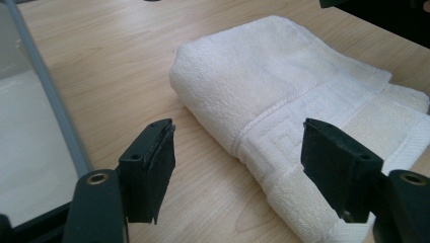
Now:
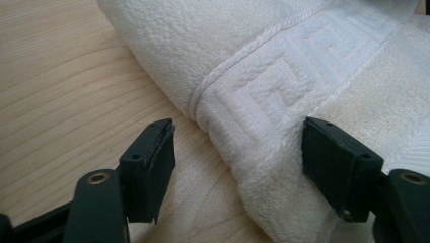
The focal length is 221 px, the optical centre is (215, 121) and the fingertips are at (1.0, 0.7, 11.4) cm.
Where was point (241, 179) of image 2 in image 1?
[268, 192]
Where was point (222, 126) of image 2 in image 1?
[253, 159]
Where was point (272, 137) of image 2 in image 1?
[285, 164]
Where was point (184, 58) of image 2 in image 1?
[228, 119]
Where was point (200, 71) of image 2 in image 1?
[238, 127]
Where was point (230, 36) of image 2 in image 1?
[256, 106]
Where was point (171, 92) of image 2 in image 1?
[221, 139]
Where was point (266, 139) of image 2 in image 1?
[280, 166]
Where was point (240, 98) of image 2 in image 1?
[263, 142]
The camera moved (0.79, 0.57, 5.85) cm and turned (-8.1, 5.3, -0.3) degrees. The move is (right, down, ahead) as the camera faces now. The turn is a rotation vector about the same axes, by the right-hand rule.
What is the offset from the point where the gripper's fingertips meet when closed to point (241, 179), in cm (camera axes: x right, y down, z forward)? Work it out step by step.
Match in image 1: (268, 192)
Lens distortion: small, but there's too little parallax to triangulate reliably
Depth ≈ 8.5 cm
Right of the camera = (x - centre x) · depth / focal length = (241 - 215) · 8.5 / 221 = 1.0 cm
Down from the camera = (y - centre y) · depth / focal length = (179 - 121) · 8.5 / 221 = 2.2 cm
From the fingertips = (right, down, depth) - fingertips = (1.0, 2.2, 8.5) - (1.0, 0.7, 11.4) = (0.0, 1.5, -2.9) cm
Between the fingers? maybe
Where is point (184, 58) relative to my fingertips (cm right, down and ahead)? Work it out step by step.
Match in image 1: (228, 119)
Lens distortion: small
Corrected for the turn = (228, 119) rotated by (8.1, -5.3, 0.3) degrees = (208, 88)
Shift in y = 88 - 58 = 30 px
Pixels from centre = 88 - 121 = -33 px
Depth = (focal length · move down - pixels from centre · move ahead) / shift = (221 · 0.57 - (-33) · 5.85) / 30 = (125.97 - (-193.05)) / 30 = 319.02 / 30 = 10.6 cm
Right of the camera = (x - centre x) · depth / focal length = (184 - 215) · 10.6 / 221 = -1.5 cm
Down from the camera = (y - centre y) · depth / focal length = (58 - 121) · 10.6 / 221 = -3.0 cm
From the fingertips = (right, down, depth) - fingertips = (-1.5, -3.0, 10.6) - (1.0, 0.7, 11.4) = (-2.5, -3.7, -0.8) cm
Between the fingers? no
